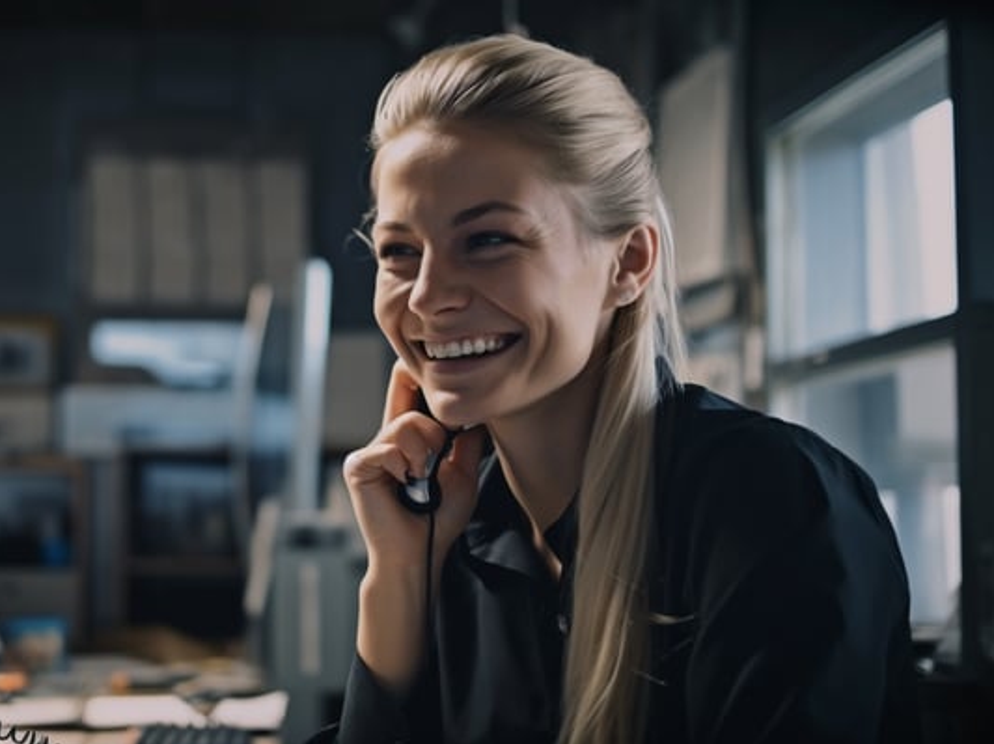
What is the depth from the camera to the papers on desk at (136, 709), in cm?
180.6
